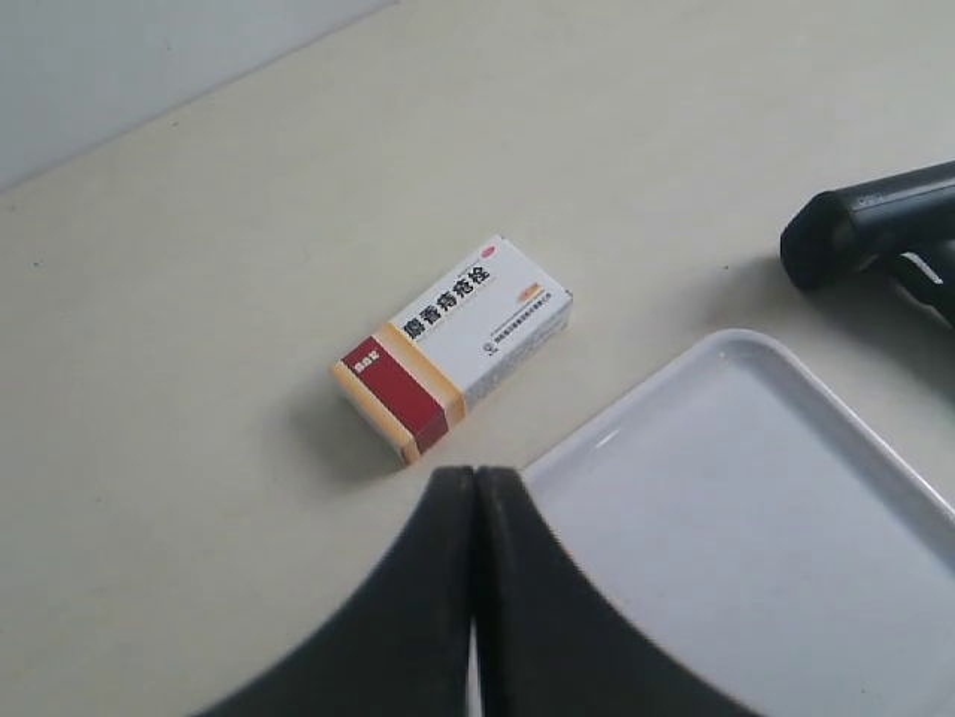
Query: Ignoring left-right and up-down, how far ahead of the fingers along the gripper's axis is the tray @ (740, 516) in meters? Round it.
Result: 0.21
